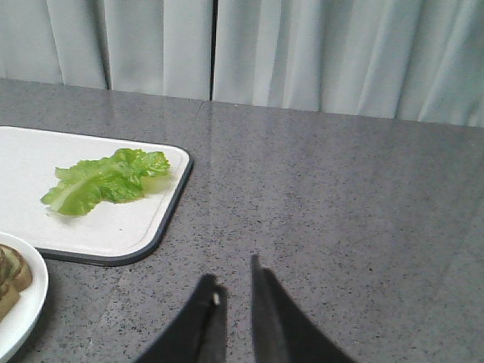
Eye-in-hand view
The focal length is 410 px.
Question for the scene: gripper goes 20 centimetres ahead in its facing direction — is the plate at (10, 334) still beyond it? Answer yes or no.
no
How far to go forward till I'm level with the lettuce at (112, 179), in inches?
14.1 inches
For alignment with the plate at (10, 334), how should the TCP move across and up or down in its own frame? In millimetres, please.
171 millimetres to the left, 142 millimetres down
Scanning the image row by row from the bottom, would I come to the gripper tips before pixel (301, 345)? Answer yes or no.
no
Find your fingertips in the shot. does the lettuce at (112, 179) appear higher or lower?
higher
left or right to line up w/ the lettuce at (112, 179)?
left
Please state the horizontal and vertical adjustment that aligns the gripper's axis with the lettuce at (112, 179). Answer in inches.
5.6 inches to the left, 3.4 inches down
